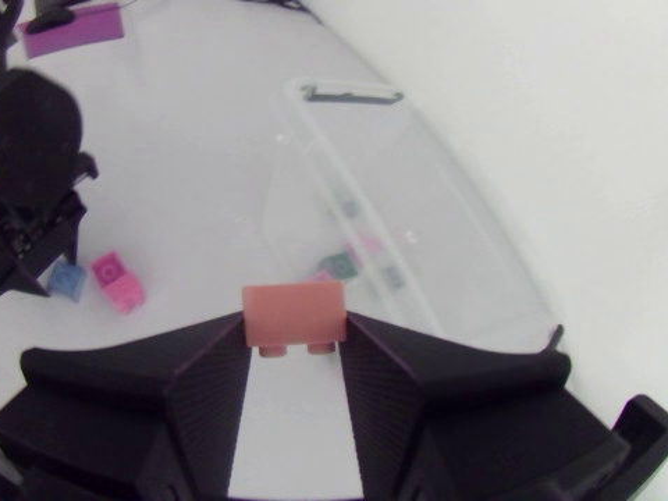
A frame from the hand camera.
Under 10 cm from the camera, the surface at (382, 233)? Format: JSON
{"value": false}
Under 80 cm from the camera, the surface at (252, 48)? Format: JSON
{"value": true}
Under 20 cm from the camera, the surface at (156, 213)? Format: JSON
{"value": false}
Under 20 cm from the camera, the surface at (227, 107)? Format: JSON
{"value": false}
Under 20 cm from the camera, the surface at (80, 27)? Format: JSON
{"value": false}
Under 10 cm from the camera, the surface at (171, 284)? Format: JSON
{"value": false}
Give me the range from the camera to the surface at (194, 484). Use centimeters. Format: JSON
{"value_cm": 4.7}
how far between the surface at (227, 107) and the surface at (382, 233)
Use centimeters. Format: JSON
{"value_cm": 37.1}
